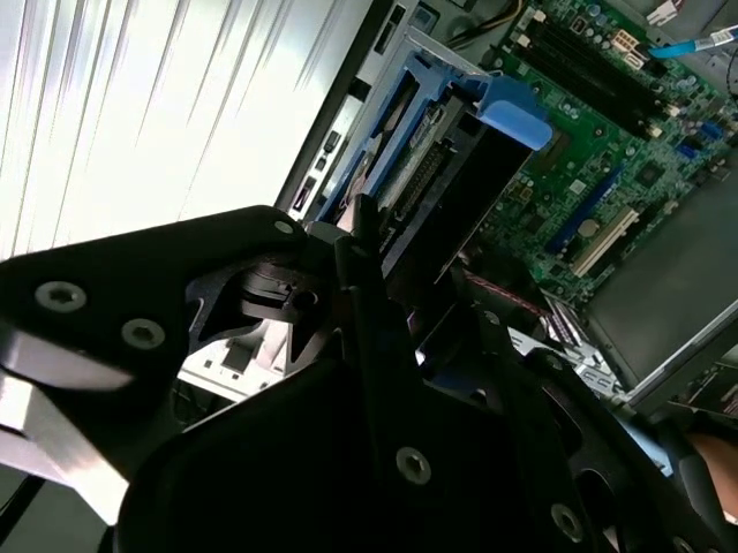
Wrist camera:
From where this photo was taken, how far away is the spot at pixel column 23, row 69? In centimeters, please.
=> 42.2 centimeters
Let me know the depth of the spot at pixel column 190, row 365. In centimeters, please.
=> 60.1 centimeters
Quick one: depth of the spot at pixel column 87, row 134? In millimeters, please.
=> 451 millimeters
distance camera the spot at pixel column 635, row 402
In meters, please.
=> 0.412 meters
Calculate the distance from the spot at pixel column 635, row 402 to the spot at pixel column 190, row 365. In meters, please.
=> 0.514 meters
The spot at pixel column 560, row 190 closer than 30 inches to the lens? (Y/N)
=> Y
